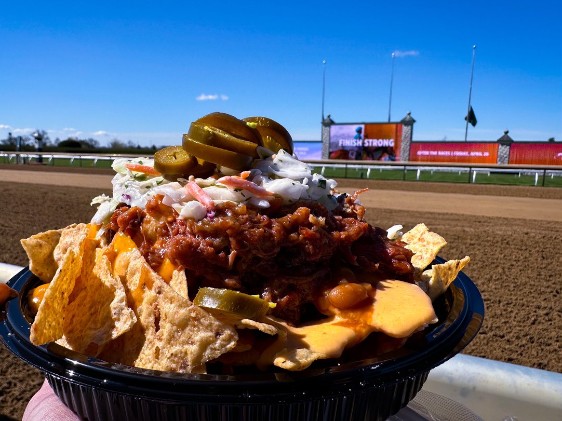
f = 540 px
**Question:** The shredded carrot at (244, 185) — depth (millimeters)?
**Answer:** 233 mm

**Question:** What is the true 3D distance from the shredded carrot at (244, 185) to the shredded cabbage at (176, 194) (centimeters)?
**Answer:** 3.0 cm

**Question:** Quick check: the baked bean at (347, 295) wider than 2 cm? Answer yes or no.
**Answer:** No

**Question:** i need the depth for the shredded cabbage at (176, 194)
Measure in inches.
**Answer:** 9.3 in

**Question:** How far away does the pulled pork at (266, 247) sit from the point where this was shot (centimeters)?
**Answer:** 21.6 cm

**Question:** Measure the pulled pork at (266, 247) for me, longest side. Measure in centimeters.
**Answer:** 12.5 cm

